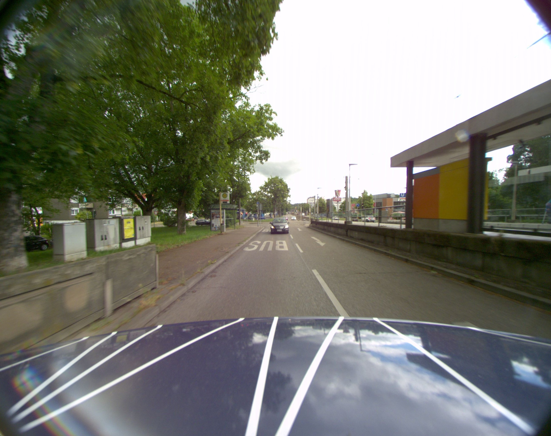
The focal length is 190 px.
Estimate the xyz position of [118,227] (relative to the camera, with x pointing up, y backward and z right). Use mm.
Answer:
(-313, -8107, -6635)

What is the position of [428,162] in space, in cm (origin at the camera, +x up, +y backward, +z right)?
(190, -642, 503)

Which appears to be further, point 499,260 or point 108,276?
point 499,260

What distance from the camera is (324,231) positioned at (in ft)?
61.4

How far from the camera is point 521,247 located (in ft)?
12.9

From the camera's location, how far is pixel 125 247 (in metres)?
8.46

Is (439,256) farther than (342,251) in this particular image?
No

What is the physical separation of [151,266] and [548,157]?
126ft

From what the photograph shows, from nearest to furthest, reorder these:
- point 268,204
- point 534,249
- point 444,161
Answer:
1. point 534,249
2. point 444,161
3. point 268,204

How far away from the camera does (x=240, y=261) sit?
764 cm

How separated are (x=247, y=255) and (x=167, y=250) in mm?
3619

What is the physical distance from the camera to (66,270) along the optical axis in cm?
512

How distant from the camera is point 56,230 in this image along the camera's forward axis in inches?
208

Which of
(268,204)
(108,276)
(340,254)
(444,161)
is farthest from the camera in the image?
(268,204)

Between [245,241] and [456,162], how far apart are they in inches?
412

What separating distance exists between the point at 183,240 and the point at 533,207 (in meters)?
61.2

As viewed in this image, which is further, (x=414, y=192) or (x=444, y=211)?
(x=414, y=192)

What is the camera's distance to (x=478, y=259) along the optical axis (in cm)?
431

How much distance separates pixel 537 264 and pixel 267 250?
8.65m

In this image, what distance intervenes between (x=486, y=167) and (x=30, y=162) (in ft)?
29.3

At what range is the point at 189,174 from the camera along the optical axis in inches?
474

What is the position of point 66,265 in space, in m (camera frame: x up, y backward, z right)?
(-1.27, -5.41, -5.88)

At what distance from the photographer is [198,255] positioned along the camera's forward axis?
325 inches
